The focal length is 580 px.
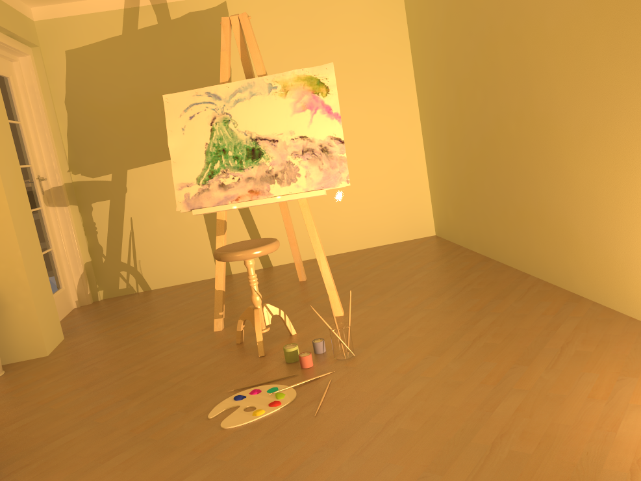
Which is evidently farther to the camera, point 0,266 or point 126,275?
point 126,275

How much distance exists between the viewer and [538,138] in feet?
10.3

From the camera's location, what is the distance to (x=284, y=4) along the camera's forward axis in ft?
15.7

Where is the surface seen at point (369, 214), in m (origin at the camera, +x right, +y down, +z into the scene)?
(0.44, -0.23, 5.15)

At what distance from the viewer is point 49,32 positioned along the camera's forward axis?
4.57 m

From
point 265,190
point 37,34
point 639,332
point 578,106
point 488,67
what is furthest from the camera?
point 37,34

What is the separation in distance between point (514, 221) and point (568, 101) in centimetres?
99

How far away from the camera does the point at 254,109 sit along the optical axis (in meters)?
3.39

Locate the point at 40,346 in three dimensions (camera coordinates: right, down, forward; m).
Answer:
(-1.72, 0.65, 3.55)

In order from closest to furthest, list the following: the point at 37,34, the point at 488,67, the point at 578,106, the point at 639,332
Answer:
1. the point at 639,332
2. the point at 578,106
3. the point at 488,67
4. the point at 37,34

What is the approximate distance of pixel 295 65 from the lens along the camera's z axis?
16.0ft

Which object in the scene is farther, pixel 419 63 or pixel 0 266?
pixel 419 63

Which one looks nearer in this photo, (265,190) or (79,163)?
(265,190)

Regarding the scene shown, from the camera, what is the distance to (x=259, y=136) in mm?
3384

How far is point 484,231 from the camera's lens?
4.12 metres

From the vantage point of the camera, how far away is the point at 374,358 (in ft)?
8.71

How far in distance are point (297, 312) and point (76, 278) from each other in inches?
88.1

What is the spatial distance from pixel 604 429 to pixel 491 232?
2334 mm

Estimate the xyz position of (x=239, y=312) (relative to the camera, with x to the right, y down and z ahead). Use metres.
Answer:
(-0.53, 0.48, 3.79)

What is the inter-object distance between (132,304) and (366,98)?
2.60 metres

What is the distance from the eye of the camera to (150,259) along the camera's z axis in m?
4.94

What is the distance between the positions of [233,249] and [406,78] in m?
2.73

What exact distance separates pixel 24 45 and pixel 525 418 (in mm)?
4368
